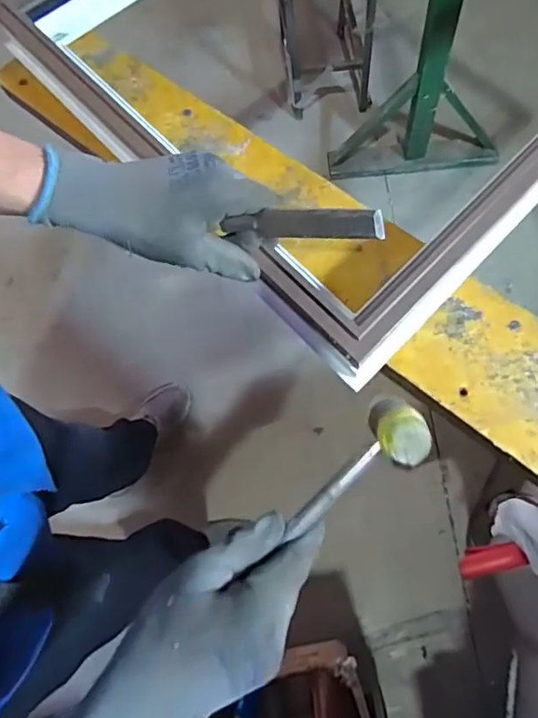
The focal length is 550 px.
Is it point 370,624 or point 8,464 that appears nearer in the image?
point 8,464

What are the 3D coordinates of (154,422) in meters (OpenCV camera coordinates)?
(-0.262, 0.130, 1.382)

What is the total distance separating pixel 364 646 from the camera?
1.24 m

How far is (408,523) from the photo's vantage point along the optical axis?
1.41 m

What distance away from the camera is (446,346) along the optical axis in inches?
18.68

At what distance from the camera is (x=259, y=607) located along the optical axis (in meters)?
0.37

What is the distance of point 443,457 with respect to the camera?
4.430 feet

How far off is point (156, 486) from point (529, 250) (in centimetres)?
121.0

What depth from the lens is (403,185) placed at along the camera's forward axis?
59.68 inches

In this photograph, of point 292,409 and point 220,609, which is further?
point 292,409

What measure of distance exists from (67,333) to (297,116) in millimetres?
915

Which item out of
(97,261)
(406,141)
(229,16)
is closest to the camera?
(406,141)

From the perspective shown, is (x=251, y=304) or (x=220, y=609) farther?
(x=251, y=304)

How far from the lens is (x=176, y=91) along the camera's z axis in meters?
0.57

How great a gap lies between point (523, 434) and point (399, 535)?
1027mm

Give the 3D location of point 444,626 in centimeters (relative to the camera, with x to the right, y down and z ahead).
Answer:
(38.1, 54.8, 126.0)

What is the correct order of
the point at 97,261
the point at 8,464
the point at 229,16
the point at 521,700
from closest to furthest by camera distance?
1. the point at 8,464
2. the point at 521,700
3. the point at 97,261
4. the point at 229,16

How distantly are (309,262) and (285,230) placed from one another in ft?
0.35

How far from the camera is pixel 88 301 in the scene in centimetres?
157.3

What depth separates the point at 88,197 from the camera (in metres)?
0.38

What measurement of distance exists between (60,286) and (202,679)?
136.7 centimetres

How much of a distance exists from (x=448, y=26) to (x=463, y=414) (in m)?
0.92

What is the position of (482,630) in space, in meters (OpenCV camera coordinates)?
(0.481, 0.583, 1.309)
